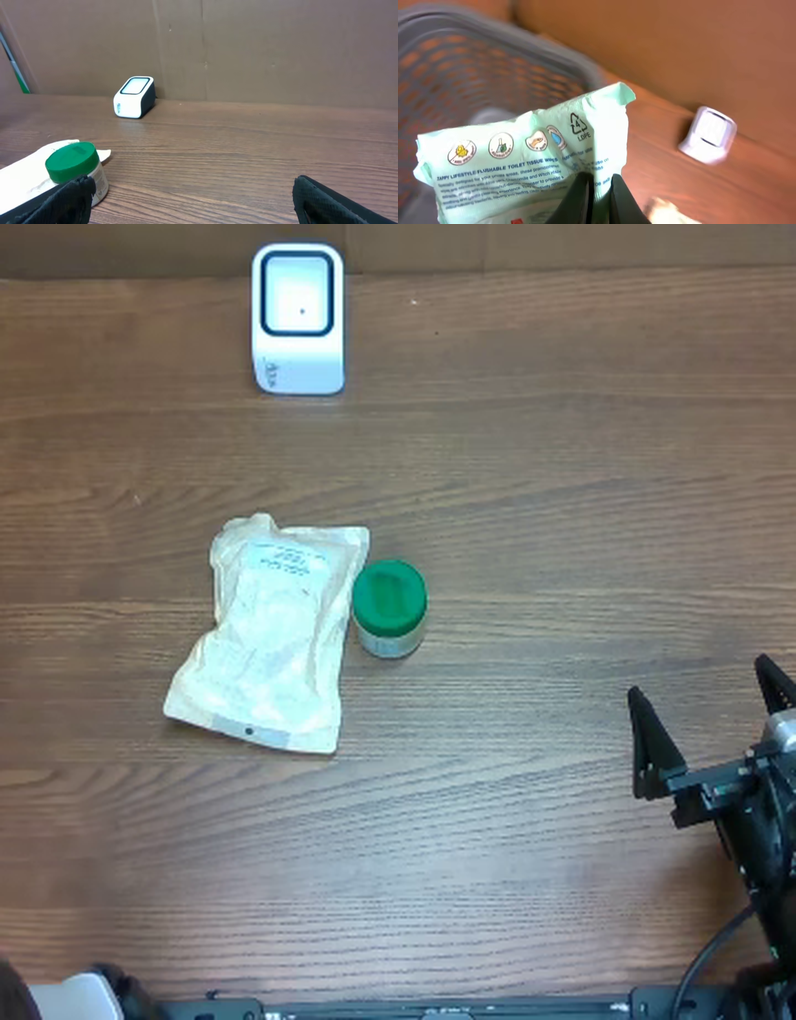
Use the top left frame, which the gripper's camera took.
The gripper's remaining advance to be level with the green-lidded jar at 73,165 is 14.4 centimetres.
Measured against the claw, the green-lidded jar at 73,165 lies left.
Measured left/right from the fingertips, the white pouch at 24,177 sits 28.6 centimetres to the left.
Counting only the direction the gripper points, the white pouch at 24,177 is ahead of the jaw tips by 18.0 centimetres.
